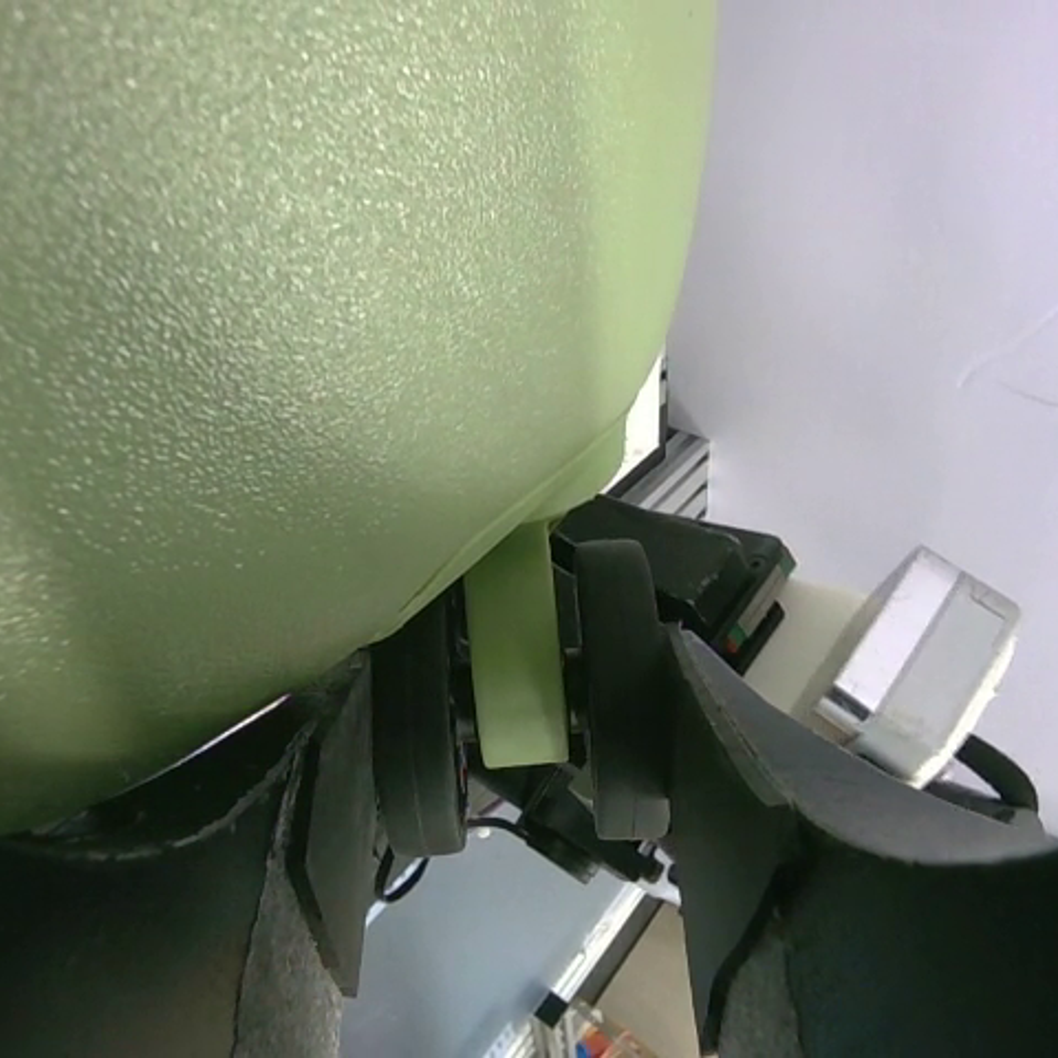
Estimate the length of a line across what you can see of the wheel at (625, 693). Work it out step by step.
True size ≈ 4.7 cm
Endpoints: (615, 540), (635, 839)
Apparent size = √((635 - 615)² + (839 - 540)²) = 300 px
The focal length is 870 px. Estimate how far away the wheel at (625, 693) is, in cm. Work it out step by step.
Depth = focal length · true size / apparent size = 870 · 4.7 / 300 = 13.6 cm
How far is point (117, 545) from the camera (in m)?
0.073
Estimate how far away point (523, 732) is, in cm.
13.0
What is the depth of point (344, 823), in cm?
10.0
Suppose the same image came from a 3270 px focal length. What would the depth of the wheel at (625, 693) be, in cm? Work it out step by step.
Depth = focal length · true size / apparent size = 3270 · 4.7 / 300 = 51.2 cm
